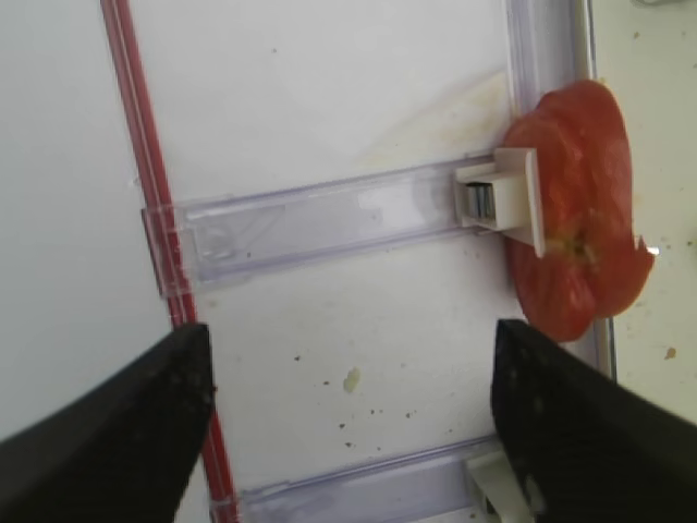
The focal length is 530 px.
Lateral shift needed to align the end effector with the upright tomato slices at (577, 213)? 8.1 centimeters right
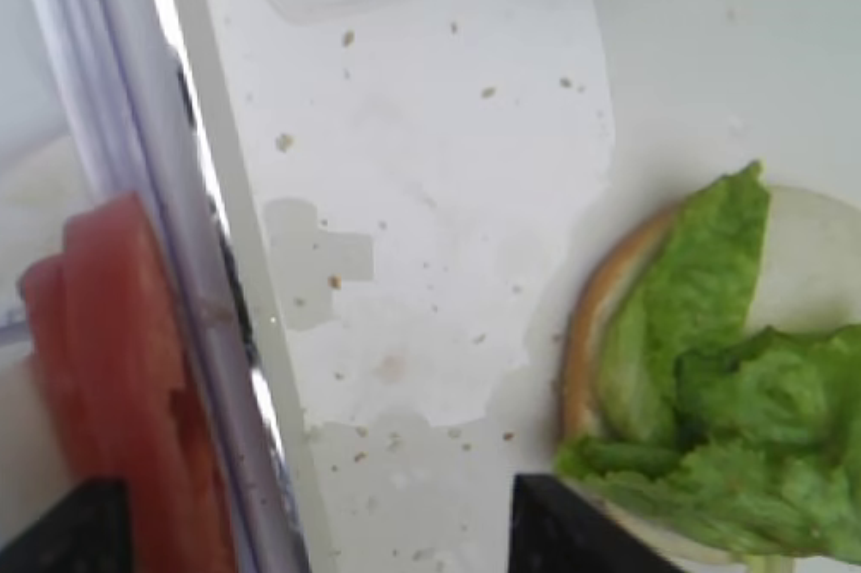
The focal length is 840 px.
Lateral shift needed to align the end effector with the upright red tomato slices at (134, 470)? 2.8 centimeters left
